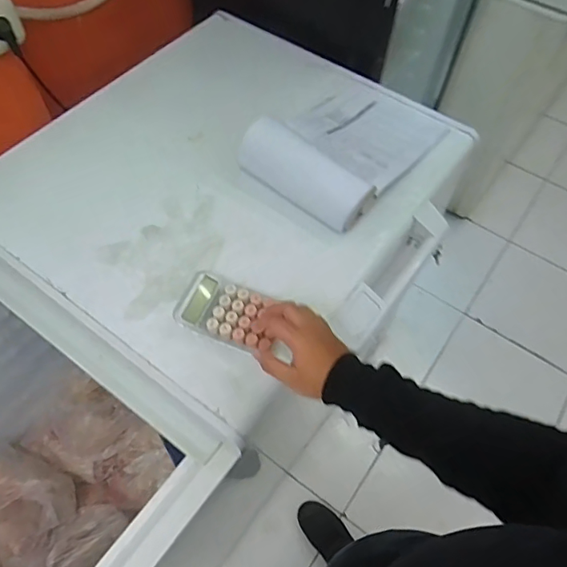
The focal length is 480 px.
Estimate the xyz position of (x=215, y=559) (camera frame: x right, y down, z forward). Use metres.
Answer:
(-0.184, 0.749, 1.282)

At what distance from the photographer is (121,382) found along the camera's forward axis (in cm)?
68.2

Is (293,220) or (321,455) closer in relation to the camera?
(293,220)

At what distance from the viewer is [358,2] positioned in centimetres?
94.8

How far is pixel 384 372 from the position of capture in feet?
1.72

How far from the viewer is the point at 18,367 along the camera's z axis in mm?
1046

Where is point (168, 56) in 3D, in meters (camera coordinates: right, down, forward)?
(-0.234, -0.462, 0.986)

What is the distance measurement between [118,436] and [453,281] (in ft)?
4.07

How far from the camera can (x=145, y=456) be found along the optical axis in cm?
114.6

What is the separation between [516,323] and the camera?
5.467ft

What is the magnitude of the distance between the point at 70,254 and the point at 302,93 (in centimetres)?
53.0

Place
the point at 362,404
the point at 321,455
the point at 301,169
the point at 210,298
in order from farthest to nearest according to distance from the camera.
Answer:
the point at 321,455, the point at 301,169, the point at 210,298, the point at 362,404

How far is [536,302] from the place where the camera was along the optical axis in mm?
1727

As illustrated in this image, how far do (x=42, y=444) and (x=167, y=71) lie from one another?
35.91 inches

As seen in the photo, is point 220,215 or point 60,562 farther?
point 60,562

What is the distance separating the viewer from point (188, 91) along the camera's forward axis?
0.95m

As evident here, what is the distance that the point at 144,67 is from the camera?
0.97 m

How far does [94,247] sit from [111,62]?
60.2 centimetres

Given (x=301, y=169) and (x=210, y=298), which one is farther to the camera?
(x=301, y=169)

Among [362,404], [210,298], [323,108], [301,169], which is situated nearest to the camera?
[362,404]

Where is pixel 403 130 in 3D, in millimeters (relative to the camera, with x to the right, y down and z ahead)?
(221, -281, 893)

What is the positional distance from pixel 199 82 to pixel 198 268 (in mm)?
432

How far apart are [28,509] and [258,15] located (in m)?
1.20
